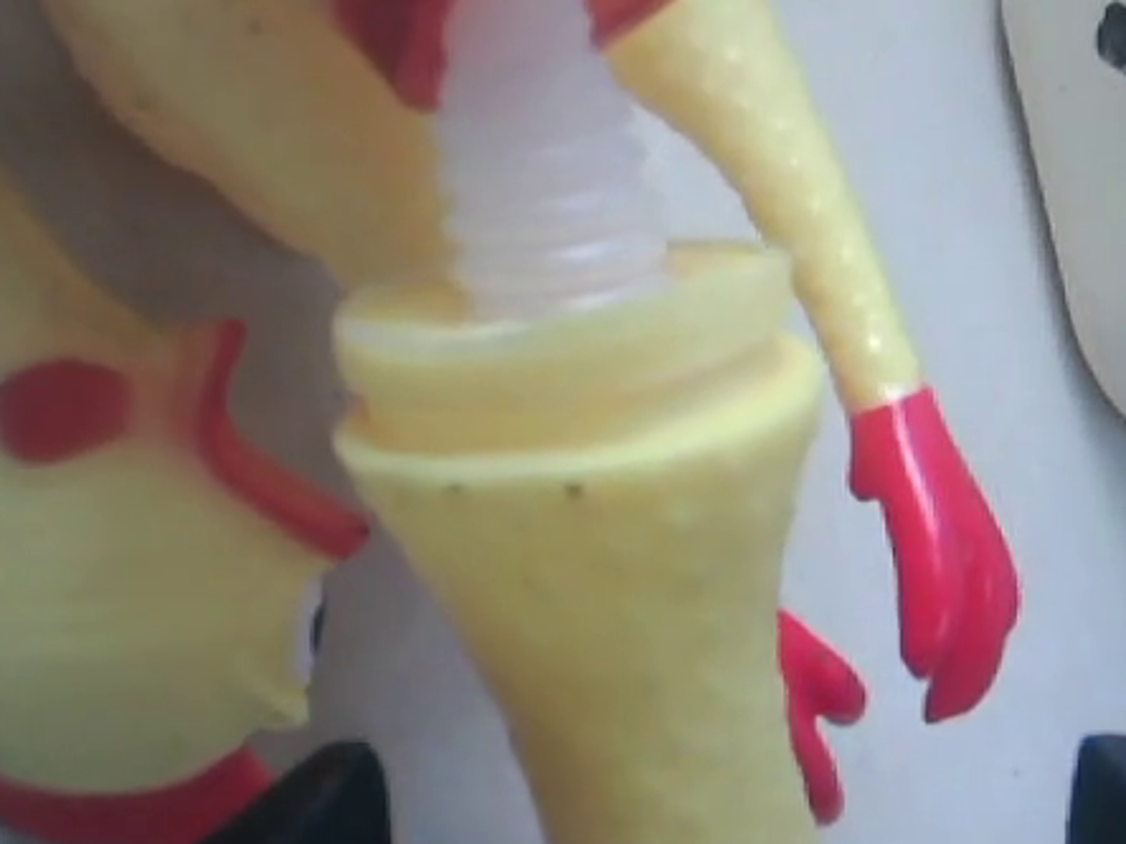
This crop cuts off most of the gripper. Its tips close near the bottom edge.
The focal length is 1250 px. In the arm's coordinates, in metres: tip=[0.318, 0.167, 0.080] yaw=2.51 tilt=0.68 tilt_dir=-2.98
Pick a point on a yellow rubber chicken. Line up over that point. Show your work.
Yellow rubber chicken: pixel (122, 566)
Where the gripper would land: (726, 825)
Offset right in the picture: about -0.048 m
Offset up in the picture: about 0.025 m
Picture right, in the arm's axes = (cos(yaw), sin(yaw)) = (cos(2.51), sin(2.51)) = (-0.807, 0.590)
Picture up, in the arm's axes = (-sin(yaw), cos(yaw)) = (-0.590, -0.807)
Move = offset right * picture right + offset up * picture up = -0.048 * (-0.807, 0.590) + 0.025 * (-0.590, -0.807) = (0.024, -0.048) m
Goal = tip + move = (0.318, 0.167) + (0.024, -0.048) = (0.342, 0.119) m
Distance to move = sqrt(0.024^2 + (-0.048)^2) = 0.054 m
Lined up to begin with (within 0.02 m)? 0.054 >= 0.02, so no
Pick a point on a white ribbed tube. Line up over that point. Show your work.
White ribbed tube: pixel (559, 229)
Where the gripper would land: (726, 825)
Offset right in the picture: about -0.029 m
Offset up in the picture: about 0.047 m
Picture right, in the arm's axes = (cos(yaw), sin(yaw)) = (cos(2.51), sin(2.51)) = (-0.807, 0.590)
Picture up, in the arm's axes = (-sin(yaw), cos(yaw)) = (-0.590, -0.807)
Move = offset right * picture right + offset up * picture up = -0.029 * (-0.807, 0.590) + 0.047 * (-0.590, -0.807) = (-0.004, -0.055) m
Goal = tip + move = (0.318, 0.167) + (-0.004, -0.055) = (0.314, 0.112) m
Distance to move = sqrt((-0.004)^2 + (-0.055)^2) = 0.055 m
Lined up to begin with (within 0.02 m)? 0.055 >= 0.02, so no
